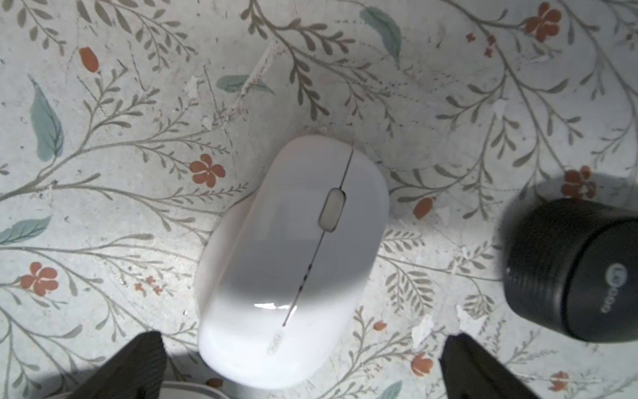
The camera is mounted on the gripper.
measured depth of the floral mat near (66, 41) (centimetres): 11.9
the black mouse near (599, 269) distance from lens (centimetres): 14.0
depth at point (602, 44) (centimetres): 14.7
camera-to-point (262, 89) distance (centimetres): 13.3
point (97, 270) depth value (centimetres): 14.4
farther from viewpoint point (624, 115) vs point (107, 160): point (624, 115)
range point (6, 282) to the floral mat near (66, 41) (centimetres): 10.5
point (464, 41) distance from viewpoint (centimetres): 13.9
